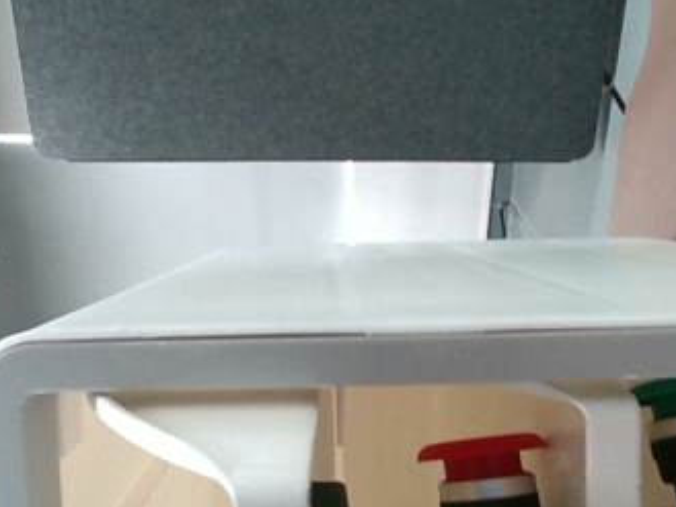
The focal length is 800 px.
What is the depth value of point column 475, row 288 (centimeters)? Roughly 23.5 centimeters from the viewpoint.
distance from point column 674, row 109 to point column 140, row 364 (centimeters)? roughly 44.8 centimeters
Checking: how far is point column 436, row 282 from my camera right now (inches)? 9.9 inches.
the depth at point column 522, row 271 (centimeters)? Somewhere near 27.8 centimeters.
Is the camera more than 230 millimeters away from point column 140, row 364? no
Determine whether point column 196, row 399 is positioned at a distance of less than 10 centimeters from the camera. no
